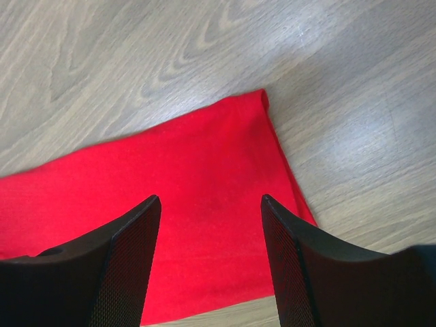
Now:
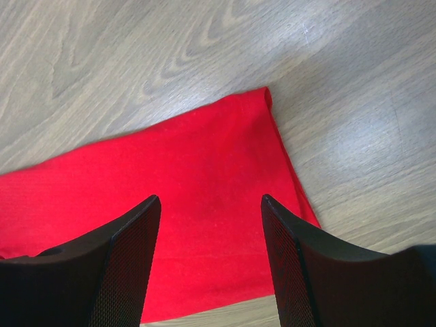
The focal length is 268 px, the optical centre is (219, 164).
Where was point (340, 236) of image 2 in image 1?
[338, 236]
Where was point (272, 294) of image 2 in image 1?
[271, 295]
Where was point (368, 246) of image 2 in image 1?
[366, 246]
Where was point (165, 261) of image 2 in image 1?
[164, 263]
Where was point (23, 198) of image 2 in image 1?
[21, 201]
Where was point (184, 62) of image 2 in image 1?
[182, 65]
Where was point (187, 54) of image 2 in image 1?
[184, 57]
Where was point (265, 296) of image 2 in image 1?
[264, 297]
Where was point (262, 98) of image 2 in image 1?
[259, 100]
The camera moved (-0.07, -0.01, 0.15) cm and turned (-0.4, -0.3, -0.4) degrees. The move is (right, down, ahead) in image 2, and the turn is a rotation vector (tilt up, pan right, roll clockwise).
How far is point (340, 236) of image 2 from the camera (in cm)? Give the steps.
Match in image 1: (338, 236)
Lens distortion: small
With the camera's turn undone = (338, 236) rotated by (0.4, 0.3, 0.4) degrees = (339, 235)
Parallax in x = 339 − 340 = -1 px, too small to triangulate
Depth by eye ≈ 23.1 cm
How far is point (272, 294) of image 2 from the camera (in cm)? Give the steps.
Match in image 1: (271, 295)
Lens distortion: small
With the camera's turn undone = (271, 295) rotated by (0.4, 0.3, 0.4) degrees = (271, 293)
Parallax in x = 271 − 272 = -1 px, too small to triangulate
Depth by eye ≈ 27.0 cm
